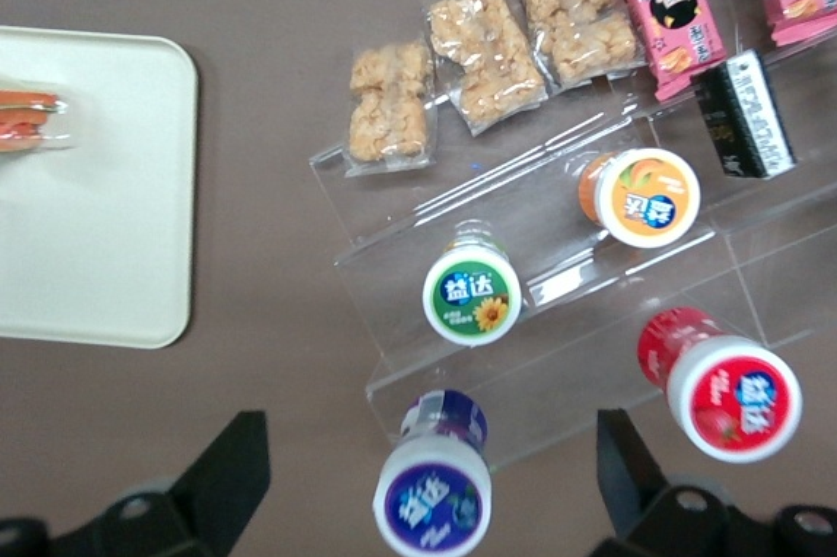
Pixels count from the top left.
How far do I need to slide sideways to line up with the blue-lidded bottle located at [433, 497], in cm? Digits only. Use signs: + is right. -0.9
How far do I need to slide sideways to line up with the red-lidded bottle located at [729, 394], in cm? Digits only. Positive means right. 12.4
How far do I need to slide sideways to line up with the orange-lidded bottle located at [645, 197], in cm? Digits only. Positive means right. 10.2
How far do I need to slide sideways to line up with the green gum located at [470, 295], in cm? Digits only. Use signs: + is right. 0.7
Give me the range from the camera to the green gum located at [470, 295]. Use cm. Digits only. 31.2
